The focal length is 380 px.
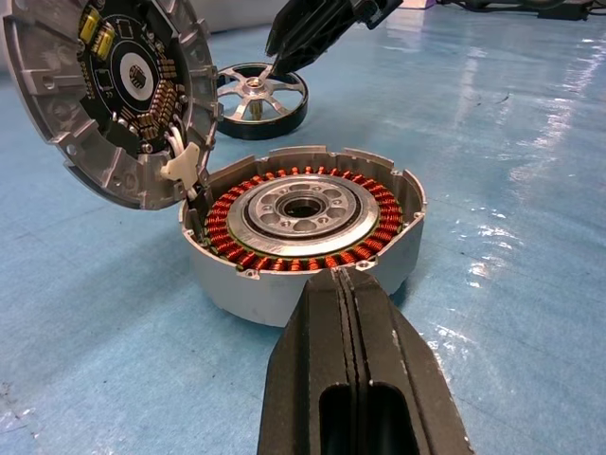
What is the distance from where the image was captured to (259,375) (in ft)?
0.41

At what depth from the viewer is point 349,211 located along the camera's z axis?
14.7 cm

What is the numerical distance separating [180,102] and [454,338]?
0.14m

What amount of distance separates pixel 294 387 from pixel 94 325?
11.1 cm

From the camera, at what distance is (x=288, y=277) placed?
4.42 inches

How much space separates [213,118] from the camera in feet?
0.56

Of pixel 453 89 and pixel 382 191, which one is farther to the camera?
pixel 453 89

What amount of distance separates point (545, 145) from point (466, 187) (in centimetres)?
9.8

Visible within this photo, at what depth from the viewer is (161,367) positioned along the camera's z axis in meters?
0.13

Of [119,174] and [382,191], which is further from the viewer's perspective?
[382,191]

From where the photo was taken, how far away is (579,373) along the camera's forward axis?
0.407 feet

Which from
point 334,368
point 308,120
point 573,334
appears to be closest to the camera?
point 334,368

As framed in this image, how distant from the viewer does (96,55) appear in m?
0.11

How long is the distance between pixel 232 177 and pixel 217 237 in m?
0.04

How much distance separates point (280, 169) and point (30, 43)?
0.11 m

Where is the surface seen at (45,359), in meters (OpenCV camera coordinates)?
(-0.090, 0.045, 0.129)

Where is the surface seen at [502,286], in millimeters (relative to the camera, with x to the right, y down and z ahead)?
(84, 23, 157)

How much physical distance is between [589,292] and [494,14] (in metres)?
0.85

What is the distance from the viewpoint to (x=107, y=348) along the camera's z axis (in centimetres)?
13.3

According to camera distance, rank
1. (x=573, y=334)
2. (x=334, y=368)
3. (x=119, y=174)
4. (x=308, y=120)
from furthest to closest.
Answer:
(x=308, y=120) → (x=573, y=334) → (x=119, y=174) → (x=334, y=368)

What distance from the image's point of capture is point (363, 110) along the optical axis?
0.33 metres

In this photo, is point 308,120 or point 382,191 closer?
point 382,191

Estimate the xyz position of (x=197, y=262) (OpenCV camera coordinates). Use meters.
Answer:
(-0.037, 0.010, 0.128)
